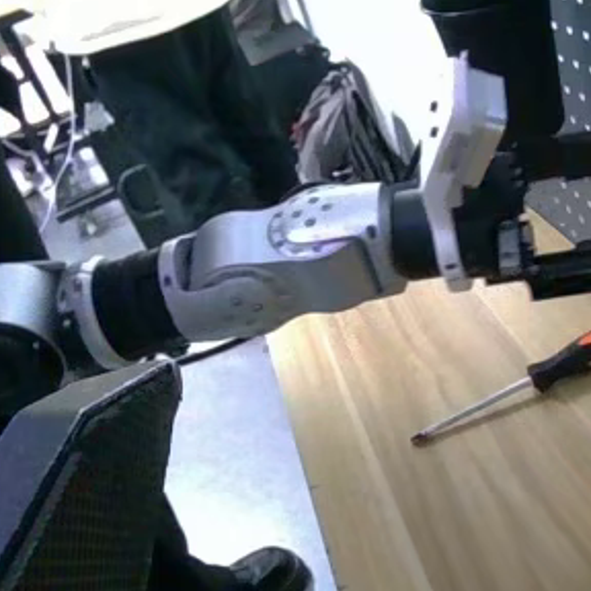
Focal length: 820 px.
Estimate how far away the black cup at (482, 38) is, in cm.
47.2
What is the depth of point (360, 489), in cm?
54.4
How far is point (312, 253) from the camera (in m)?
0.43
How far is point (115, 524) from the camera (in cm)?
7.9
